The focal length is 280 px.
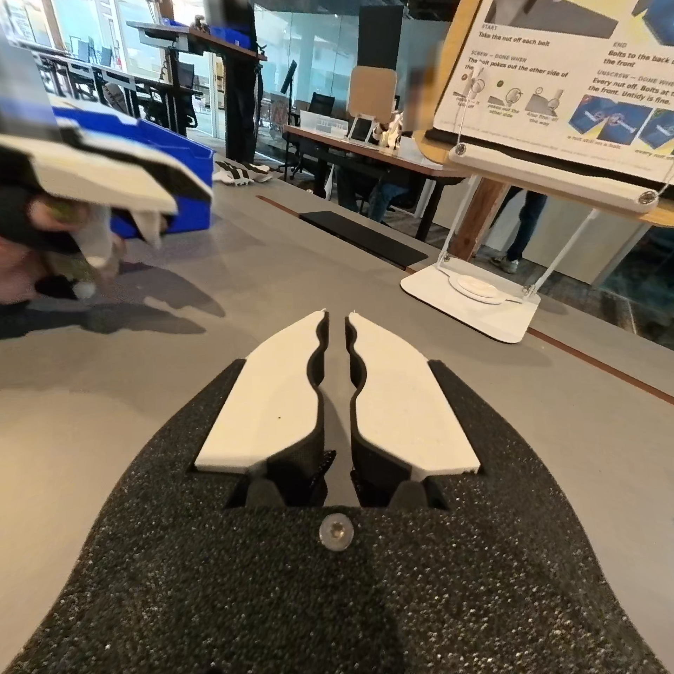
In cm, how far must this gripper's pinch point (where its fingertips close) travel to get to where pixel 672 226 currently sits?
38.7

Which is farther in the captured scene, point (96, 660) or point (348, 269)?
point (348, 269)

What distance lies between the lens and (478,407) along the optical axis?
7.7 cm

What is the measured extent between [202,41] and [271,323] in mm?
3465

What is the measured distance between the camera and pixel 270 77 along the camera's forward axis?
468.7 centimetres

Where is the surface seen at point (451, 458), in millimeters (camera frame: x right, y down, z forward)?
(26, 28, 64)

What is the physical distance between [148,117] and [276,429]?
5.32m

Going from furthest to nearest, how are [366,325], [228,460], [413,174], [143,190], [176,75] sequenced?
1. [176,75]
2. [413,174]
3. [143,190]
4. [366,325]
5. [228,460]

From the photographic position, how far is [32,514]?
130mm

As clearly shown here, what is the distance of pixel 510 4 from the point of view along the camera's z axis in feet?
1.01

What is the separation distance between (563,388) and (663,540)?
135mm

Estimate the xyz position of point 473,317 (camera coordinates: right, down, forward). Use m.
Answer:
(0.175, -0.025, 0.365)

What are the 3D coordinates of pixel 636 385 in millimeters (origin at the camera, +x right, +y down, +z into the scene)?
(340, 55, 321)

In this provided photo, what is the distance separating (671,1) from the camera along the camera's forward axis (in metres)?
0.26

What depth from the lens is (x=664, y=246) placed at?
2.60 m

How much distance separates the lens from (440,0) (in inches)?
133.05

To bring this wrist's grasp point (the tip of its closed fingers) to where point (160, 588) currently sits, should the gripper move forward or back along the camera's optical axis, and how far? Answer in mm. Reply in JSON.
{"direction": "back", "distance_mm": 101}

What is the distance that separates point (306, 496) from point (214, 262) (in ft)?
0.96

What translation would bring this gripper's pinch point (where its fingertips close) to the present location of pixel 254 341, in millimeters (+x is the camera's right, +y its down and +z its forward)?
(-74, 14, 109)

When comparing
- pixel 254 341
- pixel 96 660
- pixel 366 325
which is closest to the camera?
pixel 96 660

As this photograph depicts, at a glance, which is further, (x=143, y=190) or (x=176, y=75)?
(x=176, y=75)

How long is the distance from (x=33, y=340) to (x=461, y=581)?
290 millimetres

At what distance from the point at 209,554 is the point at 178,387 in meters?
0.18

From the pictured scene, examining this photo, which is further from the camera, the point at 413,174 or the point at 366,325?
the point at 413,174

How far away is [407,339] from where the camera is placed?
30.1 centimetres

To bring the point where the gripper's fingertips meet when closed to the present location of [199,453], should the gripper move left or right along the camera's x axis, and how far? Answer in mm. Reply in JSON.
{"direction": "left", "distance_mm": 32}

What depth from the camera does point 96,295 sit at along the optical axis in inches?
10.13
